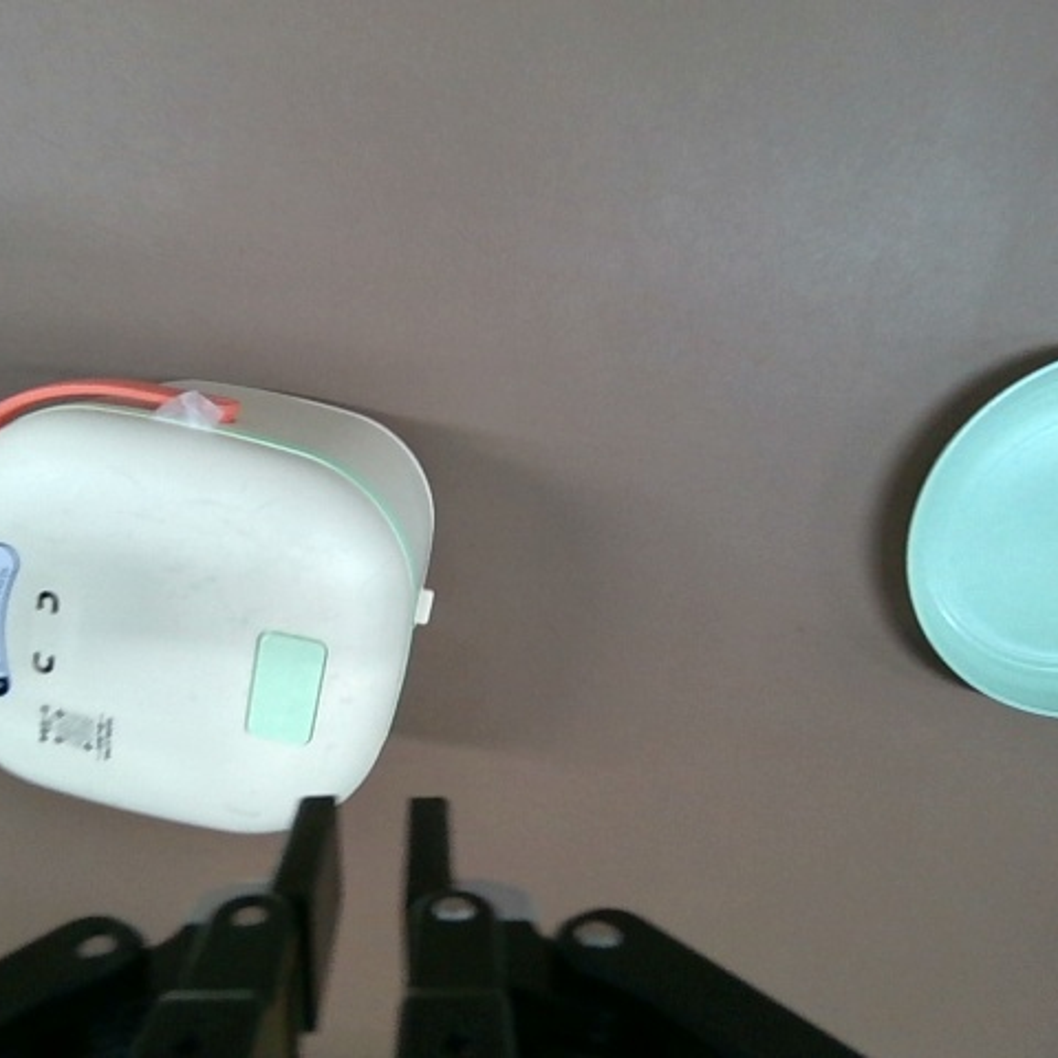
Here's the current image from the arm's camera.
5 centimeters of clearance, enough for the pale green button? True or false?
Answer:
True.
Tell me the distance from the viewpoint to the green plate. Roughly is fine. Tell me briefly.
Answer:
The green plate sits about 44 centimeters away.
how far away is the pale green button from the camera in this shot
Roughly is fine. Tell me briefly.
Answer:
About 32 centimeters from the camera.
